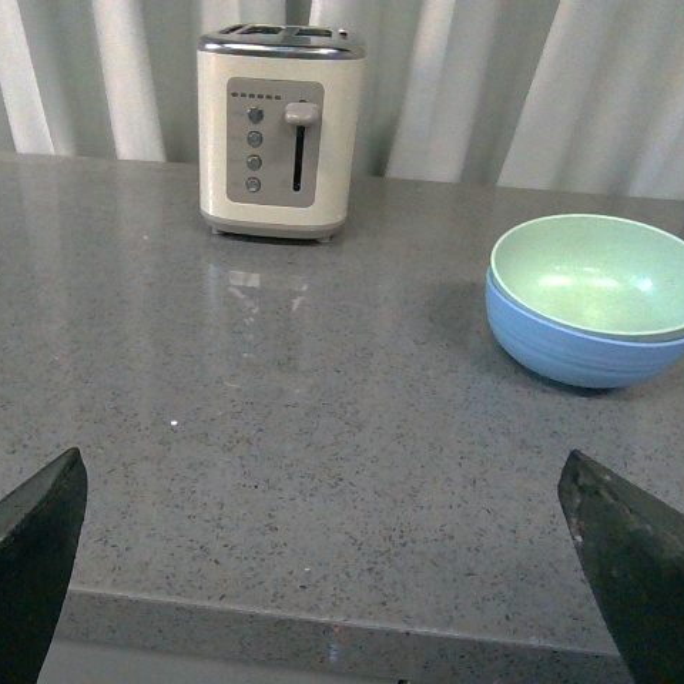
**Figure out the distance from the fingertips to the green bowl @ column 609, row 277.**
417 millimetres

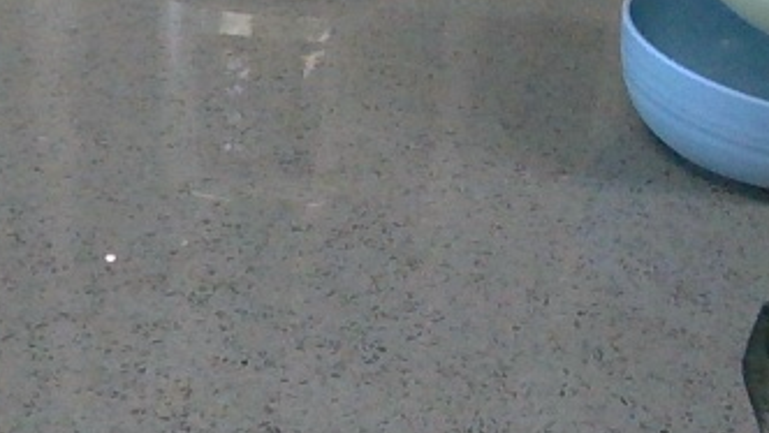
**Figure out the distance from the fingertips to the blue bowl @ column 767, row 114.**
298 millimetres

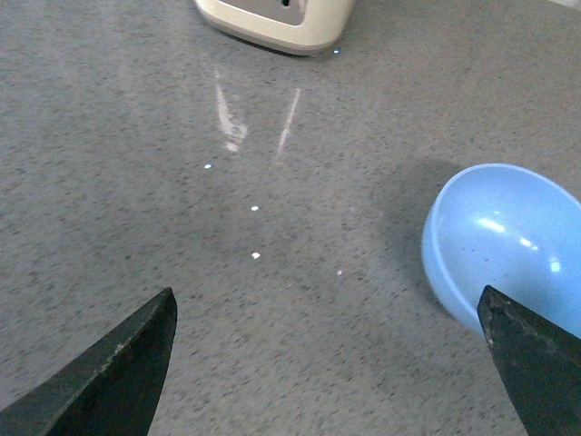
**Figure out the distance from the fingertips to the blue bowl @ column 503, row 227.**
255 millimetres

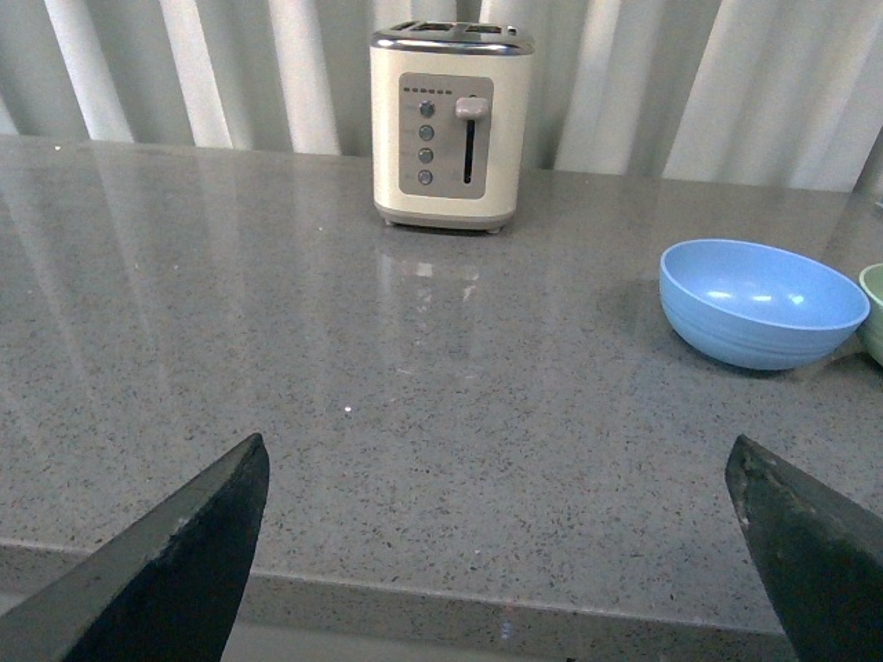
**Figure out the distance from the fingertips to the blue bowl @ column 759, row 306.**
407 millimetres

